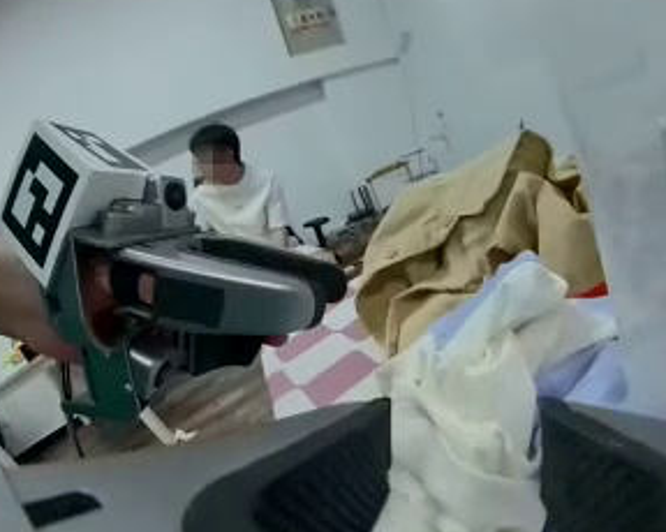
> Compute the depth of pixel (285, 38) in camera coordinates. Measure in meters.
2.3
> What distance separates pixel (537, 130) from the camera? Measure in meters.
1.7
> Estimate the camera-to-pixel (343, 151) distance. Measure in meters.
2.7
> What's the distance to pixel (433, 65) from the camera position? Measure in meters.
2.3
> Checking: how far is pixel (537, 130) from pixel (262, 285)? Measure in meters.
2.1
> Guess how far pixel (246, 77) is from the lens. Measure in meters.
2.3
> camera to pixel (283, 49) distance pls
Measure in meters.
2.3
